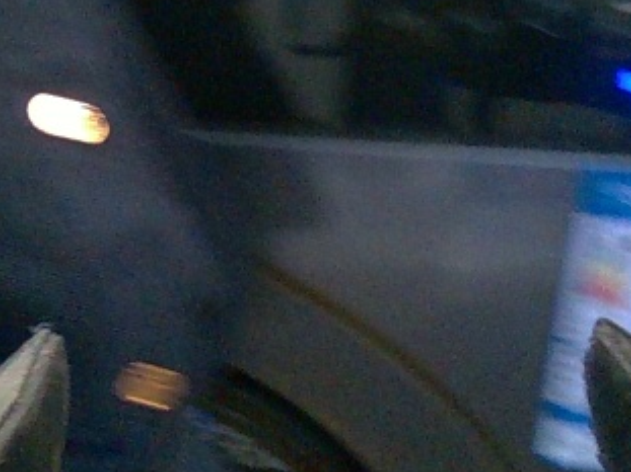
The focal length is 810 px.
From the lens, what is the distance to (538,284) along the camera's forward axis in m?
0.284

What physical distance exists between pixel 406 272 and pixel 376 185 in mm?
36

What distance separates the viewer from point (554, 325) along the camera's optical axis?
0.291 m

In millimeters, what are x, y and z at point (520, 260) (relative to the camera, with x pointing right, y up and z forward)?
(68, -8, 280)

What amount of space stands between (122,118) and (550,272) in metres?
0.152

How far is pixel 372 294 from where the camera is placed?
11.57 inches

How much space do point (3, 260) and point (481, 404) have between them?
0.640ft

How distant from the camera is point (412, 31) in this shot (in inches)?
9.46

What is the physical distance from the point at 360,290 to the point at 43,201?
0.134 meters

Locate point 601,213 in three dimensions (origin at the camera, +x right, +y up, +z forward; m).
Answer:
(0.091, 0.008, 0.267)

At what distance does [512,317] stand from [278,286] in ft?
0.269

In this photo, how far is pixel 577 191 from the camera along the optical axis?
26.5cm

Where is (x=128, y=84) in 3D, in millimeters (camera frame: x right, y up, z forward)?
(-53, 43, 224)

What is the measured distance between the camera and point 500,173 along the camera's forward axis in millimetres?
264

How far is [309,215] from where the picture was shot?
27.7 centimetres

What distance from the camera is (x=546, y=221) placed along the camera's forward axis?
271 millimetres

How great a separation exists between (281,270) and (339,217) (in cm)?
3.1

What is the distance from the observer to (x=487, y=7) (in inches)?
9.28
